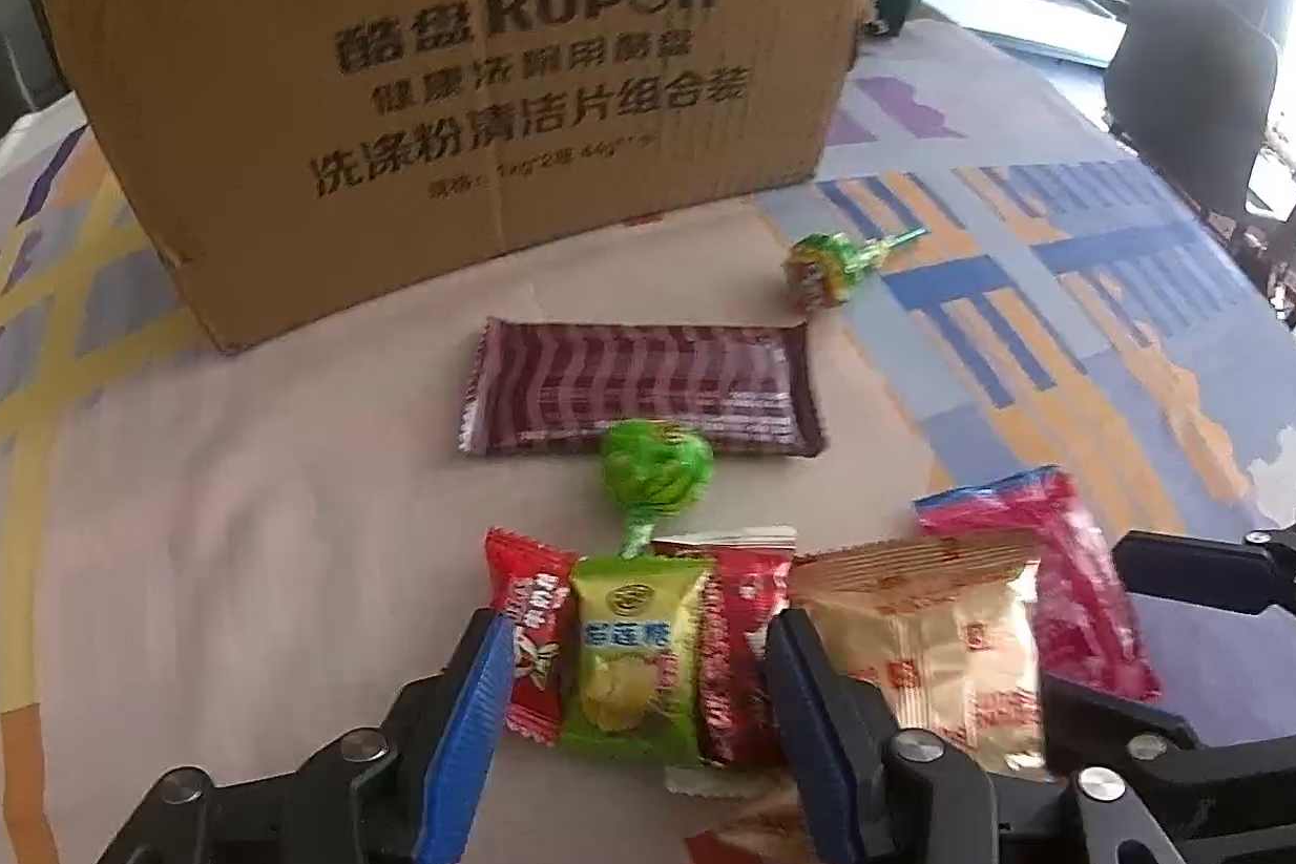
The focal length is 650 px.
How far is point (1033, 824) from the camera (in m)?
0.060
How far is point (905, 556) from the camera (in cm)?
13.0
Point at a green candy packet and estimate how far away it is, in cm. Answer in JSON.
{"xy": [631, 706], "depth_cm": 11.7}
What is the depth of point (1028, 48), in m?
1.894
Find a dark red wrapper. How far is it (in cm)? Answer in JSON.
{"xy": [549, 387], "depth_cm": 17.0}
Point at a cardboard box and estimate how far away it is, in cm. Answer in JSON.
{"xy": [357, 56], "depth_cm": 12.2}
